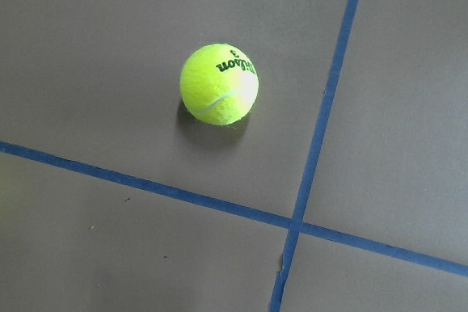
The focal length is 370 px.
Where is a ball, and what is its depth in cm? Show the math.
Position in the image: (219, 78)
Endpoints: (219, 44), (219, 124)
Span in the image = 124 - 44 = 80 px
Physical span ≈ 6.6 cm
Depth = focal length × physical span / span in the image = 370 × 6.6 / 80 = 30.5 cm
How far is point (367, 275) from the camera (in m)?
0.34
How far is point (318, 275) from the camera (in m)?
0.35
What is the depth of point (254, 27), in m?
0.37
